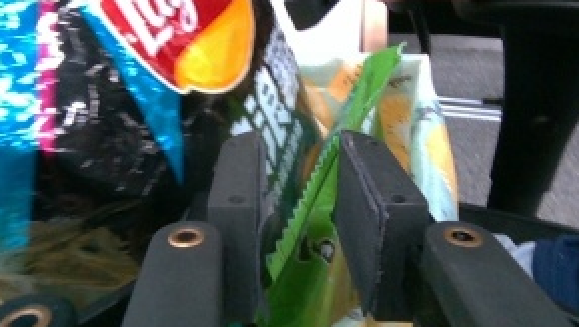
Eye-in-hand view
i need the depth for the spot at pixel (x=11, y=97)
It's about 7.0 centimeters away.
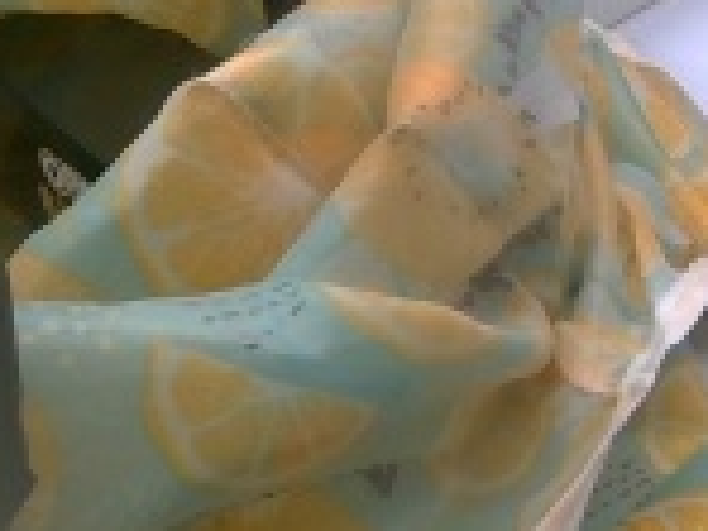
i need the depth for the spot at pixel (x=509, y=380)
It's about 16.1 centimeters away.
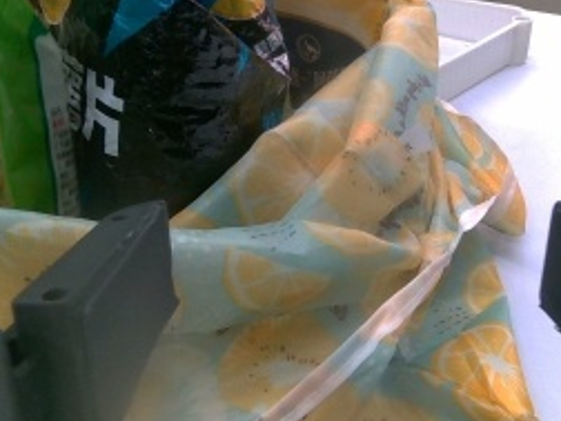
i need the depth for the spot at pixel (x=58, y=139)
It's about 15.2 centimeters away.
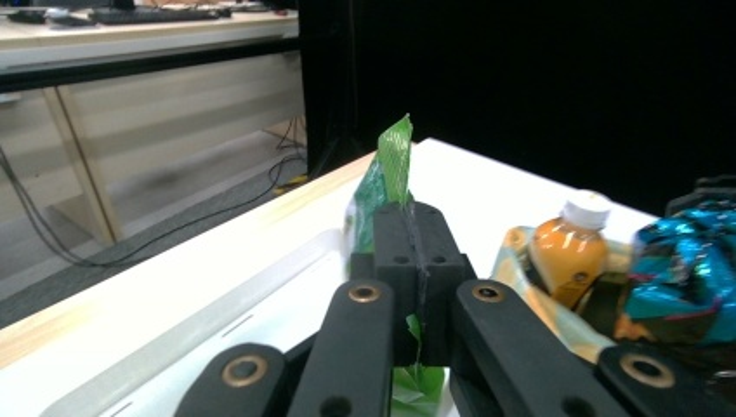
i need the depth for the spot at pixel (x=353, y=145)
It's about 176.2 centimeters away.
